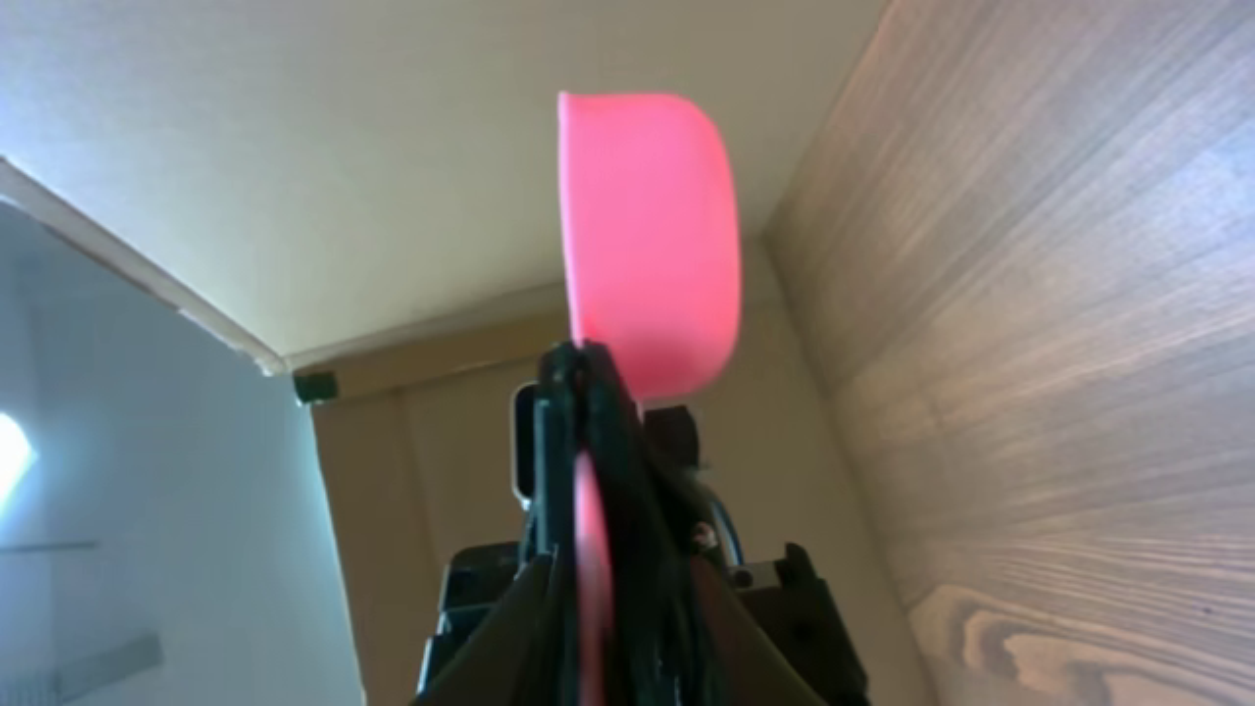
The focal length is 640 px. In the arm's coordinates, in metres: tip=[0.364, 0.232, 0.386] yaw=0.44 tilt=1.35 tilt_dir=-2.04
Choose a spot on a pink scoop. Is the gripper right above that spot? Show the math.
Pink scoop: pixel (652, 246)
Spot straight below the gripper: (619, 585)
Error right in the image ≈ -0.059 m (measured in the arm's xy plane; from this camera angle, the point appears right of the landing spot)
Error up in the image ≈ 0.002 m
Image right, in the arm's axes = (cos(yaw), sin(yaw)) = (cos(0.44), sin(0.44)) = (0.905, 0.426)
Image up, in the arm's axes = (-sin(yaw), cos(yaw)) = (-0.426, 0.905)
Move = error right · image right + error up · image up = -0.059 · (0.905, 0.426) + 0.002 · (-0.426, 0.905) = (-0.054, -0.023) m
Goal = tip + move = (0.364, 0.232) + (-0.054, -0.023) = (0.310, 0.209) m
Length of the move = √((-0.054)² + (-0.023)²) = 0.059 m
Lined up (within 0.02 m)? 0.059 ≥ 0.02, so no
